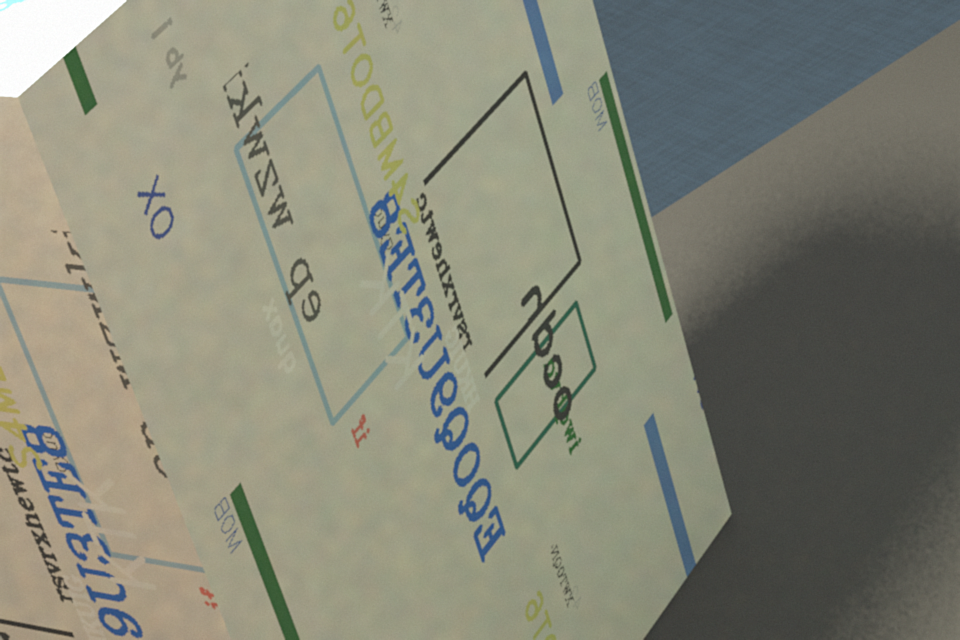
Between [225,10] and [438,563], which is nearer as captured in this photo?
[225,10]

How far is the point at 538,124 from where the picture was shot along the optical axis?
618 millimetres

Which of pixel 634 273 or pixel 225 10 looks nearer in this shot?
pixel 225 10

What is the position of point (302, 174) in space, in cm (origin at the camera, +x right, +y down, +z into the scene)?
(-3.3, -2.7, 55.1)

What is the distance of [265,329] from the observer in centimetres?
54.6

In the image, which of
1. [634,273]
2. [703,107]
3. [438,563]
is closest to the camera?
[438,563]

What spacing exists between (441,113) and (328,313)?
52mm

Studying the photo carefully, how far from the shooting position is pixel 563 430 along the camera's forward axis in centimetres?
63.7

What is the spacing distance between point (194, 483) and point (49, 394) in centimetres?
3.0

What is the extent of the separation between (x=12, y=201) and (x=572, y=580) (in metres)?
0.191

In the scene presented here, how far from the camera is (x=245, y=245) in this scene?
539 mm

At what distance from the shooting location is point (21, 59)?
49.4cm

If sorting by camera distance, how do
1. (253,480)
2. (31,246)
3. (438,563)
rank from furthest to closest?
(438,563) > (253,480) > (31,246)

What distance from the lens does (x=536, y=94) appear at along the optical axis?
0.616 m

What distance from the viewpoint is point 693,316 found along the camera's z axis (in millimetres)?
781

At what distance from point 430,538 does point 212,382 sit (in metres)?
0.081

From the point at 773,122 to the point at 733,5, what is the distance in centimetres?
19.8

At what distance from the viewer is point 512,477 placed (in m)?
0.621

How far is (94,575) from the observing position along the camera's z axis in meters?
0.555

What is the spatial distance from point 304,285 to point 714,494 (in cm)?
17.3

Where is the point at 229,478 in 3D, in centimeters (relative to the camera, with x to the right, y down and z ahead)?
(-4.6, 2.9, 54.1)

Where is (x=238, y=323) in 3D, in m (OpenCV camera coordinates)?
(-0.044, 0.001, 0.539)

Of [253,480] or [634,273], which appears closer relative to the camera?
[253,480]
